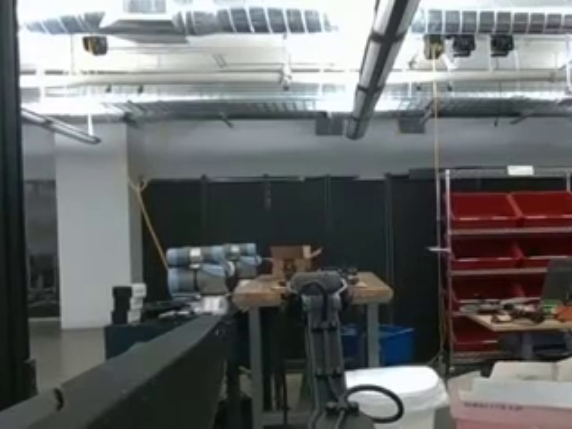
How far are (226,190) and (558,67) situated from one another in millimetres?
2977

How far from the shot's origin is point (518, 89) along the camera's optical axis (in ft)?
15.622

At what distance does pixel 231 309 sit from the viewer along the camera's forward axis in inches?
112.45

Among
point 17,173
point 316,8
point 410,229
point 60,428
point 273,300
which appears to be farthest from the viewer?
point 410,229

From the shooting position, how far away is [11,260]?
2.233 feet

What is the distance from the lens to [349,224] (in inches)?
187.24

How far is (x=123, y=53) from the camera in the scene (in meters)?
5.061

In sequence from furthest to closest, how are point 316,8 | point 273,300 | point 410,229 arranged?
point 410,229
point 316,8
point 273,300

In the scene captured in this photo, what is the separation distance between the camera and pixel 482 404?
16.03 inches

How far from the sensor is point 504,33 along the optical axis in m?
3.895

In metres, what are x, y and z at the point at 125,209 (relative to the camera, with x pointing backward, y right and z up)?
(-5.478, -1.391, 0.034)

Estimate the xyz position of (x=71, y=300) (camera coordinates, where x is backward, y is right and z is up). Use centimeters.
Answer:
(-541.8, -183.9, -75.6)

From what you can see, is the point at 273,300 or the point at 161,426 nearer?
the point at 161,426

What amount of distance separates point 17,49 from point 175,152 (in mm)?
4863

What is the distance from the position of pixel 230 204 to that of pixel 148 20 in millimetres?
1623

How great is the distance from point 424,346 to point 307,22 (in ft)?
8.508

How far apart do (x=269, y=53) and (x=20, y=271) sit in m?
4.441

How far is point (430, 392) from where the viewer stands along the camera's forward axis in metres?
2.406

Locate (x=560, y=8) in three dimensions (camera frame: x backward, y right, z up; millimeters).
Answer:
(-3657, 1810, 1371)

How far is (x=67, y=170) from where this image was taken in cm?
558.0

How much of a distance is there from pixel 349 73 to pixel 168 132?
1725 mm

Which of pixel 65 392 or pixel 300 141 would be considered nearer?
pixel 65 392

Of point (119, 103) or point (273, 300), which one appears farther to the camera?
point (119, 103)
